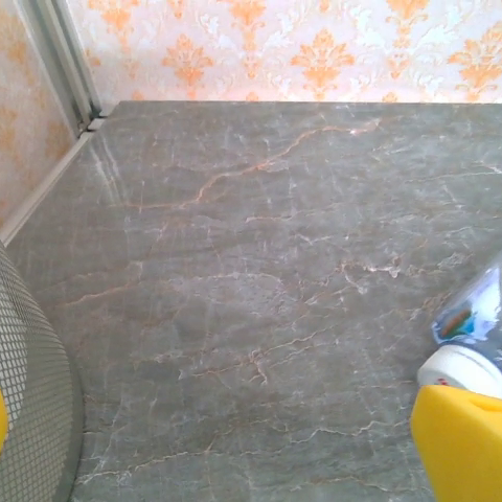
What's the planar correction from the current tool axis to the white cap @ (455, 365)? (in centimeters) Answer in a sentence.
The gripper should go 10.8 cm to the right and 5.0 cm down.
